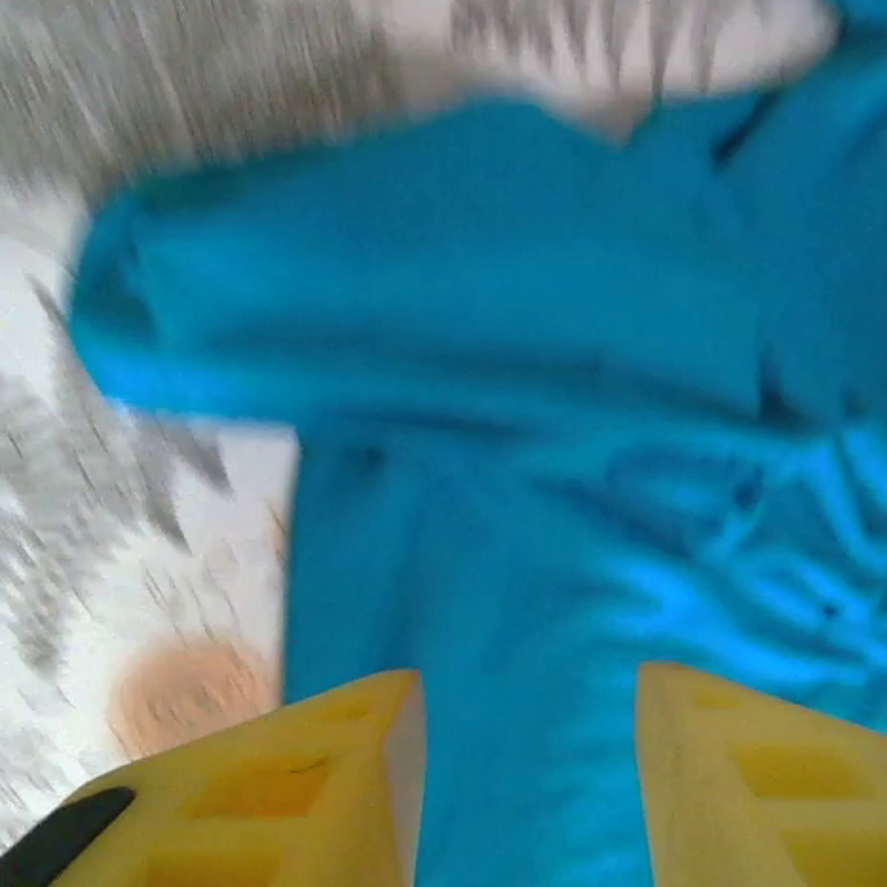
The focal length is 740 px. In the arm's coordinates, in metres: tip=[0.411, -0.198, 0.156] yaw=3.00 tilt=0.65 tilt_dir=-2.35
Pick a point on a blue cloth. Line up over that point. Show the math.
Blue cloth: pixel (741, 394)
Going straight down, the gripper lands at: (339, 577)
Error right in the image ≈ 0.144 m
Error up in the image ≈ 0.058 m
Image right, in the arm's axes = (cos(yaw), sin(yaw)) = (cos(3.00), sin(3.00)) = (-0.990, 0.141)
Image up, in the arm's axes = (-sin(yaw), cos(yaw)) = (-0.141, -0.990)
Move = error right × image right + error up × image up = 0.144 × (-0.990, 0.141) + 0.058 × (-0.141, -0.990) = (-0.151, -0.037) m
New position = tip + move = (0.411, -0.198) + (-0.151, -0.037) = (0.260, -0.235) m
Distance to move = √((-0.151)² + (-0.037)²) = 0.155 m
Lined up before moving (within 0.02 m)? 0.155 ≥ 0.02, so no
